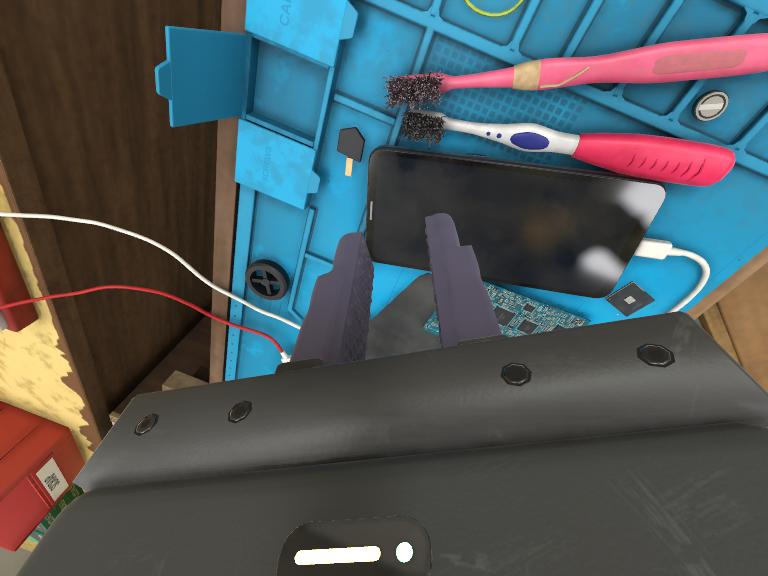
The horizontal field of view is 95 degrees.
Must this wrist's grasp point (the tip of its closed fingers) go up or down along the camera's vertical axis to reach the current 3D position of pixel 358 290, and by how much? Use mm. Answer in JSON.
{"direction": "down", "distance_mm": 20}

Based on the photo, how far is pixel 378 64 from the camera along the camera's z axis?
0.181 m

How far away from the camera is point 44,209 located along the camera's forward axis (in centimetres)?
30.6

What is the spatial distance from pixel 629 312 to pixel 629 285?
0.022 metres

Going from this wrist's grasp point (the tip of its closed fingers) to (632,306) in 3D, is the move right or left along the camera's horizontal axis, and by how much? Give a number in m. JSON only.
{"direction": "right", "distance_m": 0.154}

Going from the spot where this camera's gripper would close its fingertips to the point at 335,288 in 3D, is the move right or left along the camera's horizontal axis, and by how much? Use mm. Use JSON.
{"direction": "left", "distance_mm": 22}

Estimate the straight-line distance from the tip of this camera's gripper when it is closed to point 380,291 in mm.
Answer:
117

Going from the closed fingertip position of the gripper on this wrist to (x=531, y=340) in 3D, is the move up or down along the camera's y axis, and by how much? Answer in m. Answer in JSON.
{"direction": "down", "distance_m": 0.028}

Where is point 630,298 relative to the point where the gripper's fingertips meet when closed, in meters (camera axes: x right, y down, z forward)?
(0.151, 0.026, 0.073)

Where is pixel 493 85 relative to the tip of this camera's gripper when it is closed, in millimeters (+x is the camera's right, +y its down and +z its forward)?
(46, -78, 17)

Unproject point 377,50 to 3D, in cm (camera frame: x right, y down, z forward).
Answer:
(-0.3, -12.0, 17.8)

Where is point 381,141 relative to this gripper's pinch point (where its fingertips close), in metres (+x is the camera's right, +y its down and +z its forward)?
(-0.008, -0.065, 0.052)

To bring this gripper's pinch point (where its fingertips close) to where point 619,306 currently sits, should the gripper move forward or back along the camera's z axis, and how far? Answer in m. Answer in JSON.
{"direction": "forward", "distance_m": 0.078}

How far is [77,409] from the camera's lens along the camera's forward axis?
48.0 cm

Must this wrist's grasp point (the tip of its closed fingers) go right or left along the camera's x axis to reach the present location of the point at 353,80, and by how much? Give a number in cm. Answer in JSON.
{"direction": "left", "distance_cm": 2.2}

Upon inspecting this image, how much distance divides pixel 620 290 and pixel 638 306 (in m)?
0.018

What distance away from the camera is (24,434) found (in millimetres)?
494

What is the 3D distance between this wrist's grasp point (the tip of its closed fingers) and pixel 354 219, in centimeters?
9.2

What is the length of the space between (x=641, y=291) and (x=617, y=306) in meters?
0.016

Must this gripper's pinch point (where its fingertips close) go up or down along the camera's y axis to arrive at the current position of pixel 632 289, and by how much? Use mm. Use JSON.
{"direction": "down", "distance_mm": 20}
